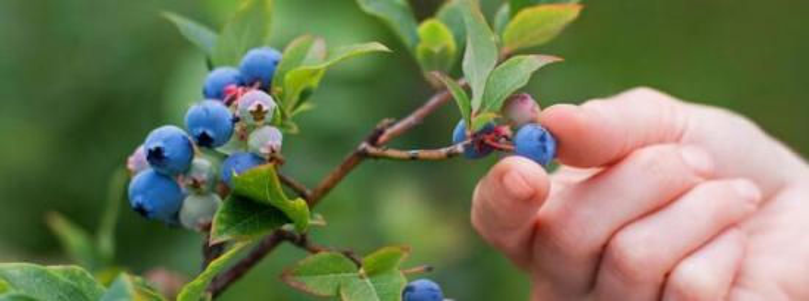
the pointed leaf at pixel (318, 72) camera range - 19.0 inches
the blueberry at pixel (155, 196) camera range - 18.7 inches
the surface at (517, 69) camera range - 18.0 inches
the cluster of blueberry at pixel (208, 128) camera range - 18.0 inches
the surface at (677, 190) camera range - 23.1 inches
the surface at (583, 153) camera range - 21.4 inches
